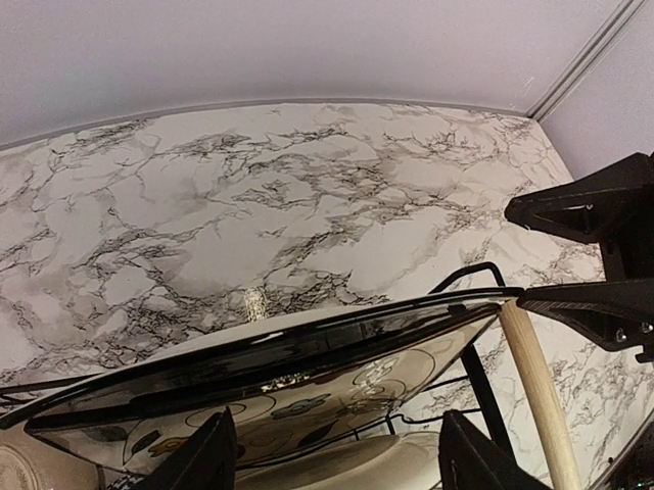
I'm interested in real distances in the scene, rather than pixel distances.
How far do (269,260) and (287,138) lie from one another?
184 millimetres

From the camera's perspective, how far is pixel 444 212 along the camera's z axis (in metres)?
0.47

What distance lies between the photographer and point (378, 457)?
0.560ft

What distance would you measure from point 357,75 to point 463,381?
0.47 meters

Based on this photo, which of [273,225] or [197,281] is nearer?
[197,281]

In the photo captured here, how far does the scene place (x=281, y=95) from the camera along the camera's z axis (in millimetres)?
487

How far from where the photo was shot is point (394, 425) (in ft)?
1.07

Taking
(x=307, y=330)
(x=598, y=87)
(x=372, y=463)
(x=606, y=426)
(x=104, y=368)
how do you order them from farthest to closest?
1. (x=598, y=87)
2. (x=606, y=426)
3. (x=104, y=368)
4. (x=372, y=463)
5. (x=307, y=330)

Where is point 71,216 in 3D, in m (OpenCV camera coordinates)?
(-0.309, -0.041, 0.325)

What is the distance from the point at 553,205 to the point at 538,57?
0.63 metres

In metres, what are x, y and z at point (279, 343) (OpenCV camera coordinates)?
(-0.017, 0.029, 0.105)

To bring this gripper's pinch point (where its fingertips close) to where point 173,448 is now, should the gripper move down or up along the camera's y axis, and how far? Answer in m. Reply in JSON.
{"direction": "down", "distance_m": 0.065}

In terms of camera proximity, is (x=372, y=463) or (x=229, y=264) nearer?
(x=372, y=463)

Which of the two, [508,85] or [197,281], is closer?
[197,281]

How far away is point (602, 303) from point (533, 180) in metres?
0.56

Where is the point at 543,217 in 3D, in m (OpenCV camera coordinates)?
(0.104, -0.017, 0.149)

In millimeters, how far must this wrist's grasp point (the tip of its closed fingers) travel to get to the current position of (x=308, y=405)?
106

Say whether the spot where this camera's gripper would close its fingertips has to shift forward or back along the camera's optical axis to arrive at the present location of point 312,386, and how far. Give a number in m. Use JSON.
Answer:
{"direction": "forward", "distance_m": 0.067}

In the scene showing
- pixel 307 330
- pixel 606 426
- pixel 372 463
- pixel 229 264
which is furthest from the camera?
pixel 606 426

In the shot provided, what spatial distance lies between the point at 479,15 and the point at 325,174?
1.205 feet

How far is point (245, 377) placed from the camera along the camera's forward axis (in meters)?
0.11

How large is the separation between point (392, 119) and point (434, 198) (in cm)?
15.5

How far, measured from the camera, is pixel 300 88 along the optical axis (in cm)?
49.1

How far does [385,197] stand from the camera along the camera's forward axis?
451 millimetres

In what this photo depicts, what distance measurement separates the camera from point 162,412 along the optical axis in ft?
0.34

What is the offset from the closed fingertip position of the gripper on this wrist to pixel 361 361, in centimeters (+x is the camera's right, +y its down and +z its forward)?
(0.9, -1.2, 3.1)

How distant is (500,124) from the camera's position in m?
0.62
